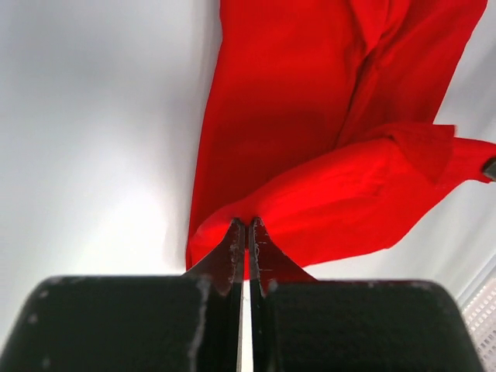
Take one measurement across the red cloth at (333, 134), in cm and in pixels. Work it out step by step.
Actual size ≈ 17.4 cm
Opposite edges: (201, 134), (453, 134)
Size in pixels = 453 - 201 = 252 px
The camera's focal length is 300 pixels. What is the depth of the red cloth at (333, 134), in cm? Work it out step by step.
Distance from the camera = focal length × actual size / size in pixels = 300 × 17.4 / 252 = 20.7 cm
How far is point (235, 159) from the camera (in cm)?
21.0
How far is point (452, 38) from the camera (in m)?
0.232
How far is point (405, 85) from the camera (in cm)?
23.6
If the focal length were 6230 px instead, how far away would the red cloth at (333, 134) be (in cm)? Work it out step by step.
Distance from the camera = focal length × actual size / size in pixels = 6230 × 17.4 / 252 = 430.2 cm
